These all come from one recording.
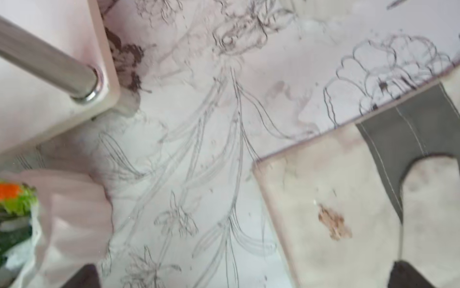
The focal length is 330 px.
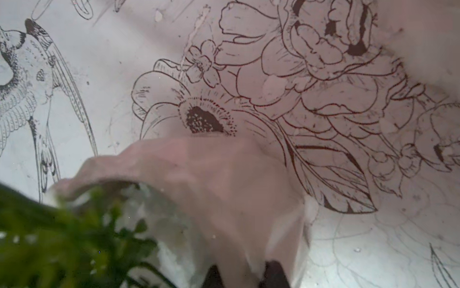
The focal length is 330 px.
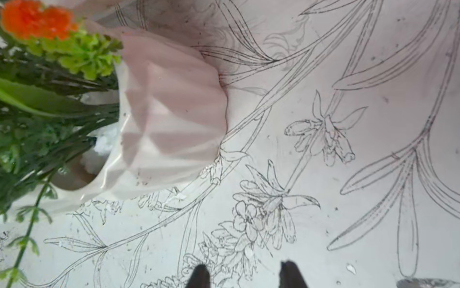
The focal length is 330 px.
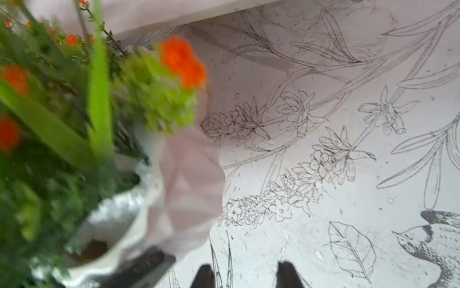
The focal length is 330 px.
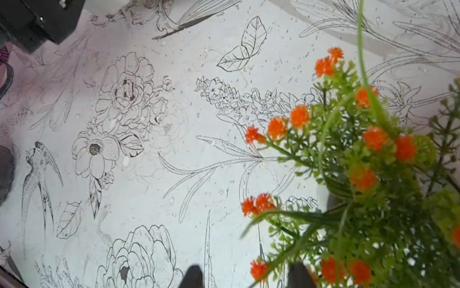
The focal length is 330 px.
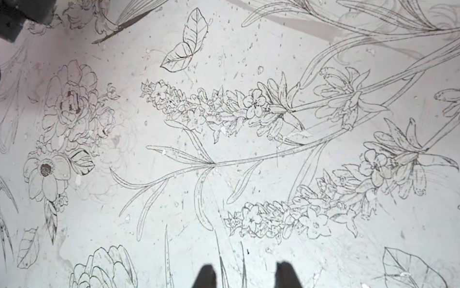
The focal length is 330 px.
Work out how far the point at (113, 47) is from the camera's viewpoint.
365 millimeters
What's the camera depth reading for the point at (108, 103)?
364 millimeters
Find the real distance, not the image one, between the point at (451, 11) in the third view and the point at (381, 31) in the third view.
32 millimeters
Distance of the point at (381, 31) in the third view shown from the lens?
162 millimeters
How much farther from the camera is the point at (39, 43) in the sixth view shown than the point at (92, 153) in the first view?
124 millimeters
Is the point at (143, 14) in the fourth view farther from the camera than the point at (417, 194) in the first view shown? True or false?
true
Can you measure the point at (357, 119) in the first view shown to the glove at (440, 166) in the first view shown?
65 millimeters
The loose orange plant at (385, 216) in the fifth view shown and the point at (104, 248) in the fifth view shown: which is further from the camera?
the point at (104, 248) in the fifth view shown
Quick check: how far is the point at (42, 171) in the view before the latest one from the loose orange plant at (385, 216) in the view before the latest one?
512 millimeters
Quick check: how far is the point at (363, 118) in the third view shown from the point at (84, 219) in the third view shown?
235 millimeters
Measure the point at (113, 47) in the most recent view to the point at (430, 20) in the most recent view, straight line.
312 millimeters
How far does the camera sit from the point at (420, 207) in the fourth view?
256 millimeters
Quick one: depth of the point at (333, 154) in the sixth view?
233 millimeters
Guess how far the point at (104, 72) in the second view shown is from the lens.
202 millimeters
